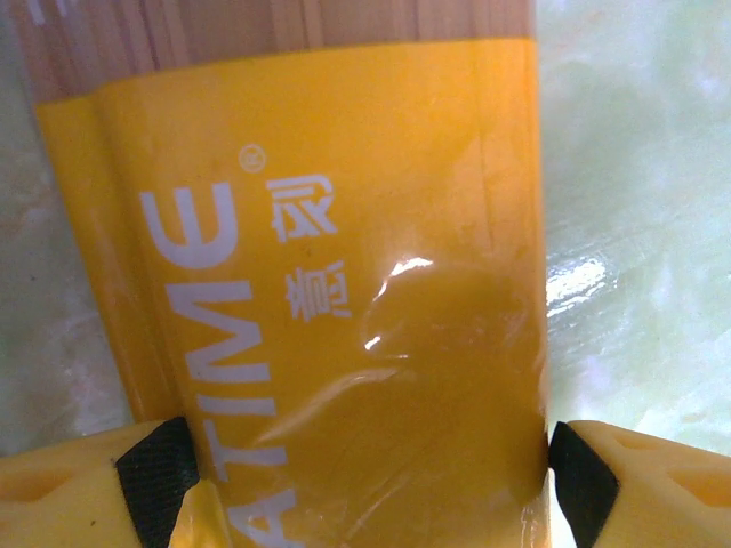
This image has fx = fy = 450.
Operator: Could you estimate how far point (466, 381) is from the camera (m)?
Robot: 0.08 m.
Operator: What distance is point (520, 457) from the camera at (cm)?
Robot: 9 cm.
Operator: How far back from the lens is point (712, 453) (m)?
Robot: 0.07 m.
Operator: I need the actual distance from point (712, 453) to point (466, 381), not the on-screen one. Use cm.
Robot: 4 cm.
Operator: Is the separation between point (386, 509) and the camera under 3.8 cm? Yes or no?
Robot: No.
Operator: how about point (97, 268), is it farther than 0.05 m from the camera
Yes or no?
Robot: Yes.
